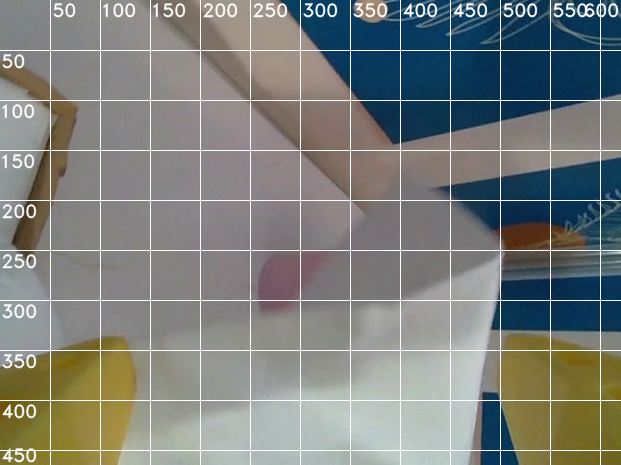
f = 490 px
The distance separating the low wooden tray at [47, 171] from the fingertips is 373 mm.
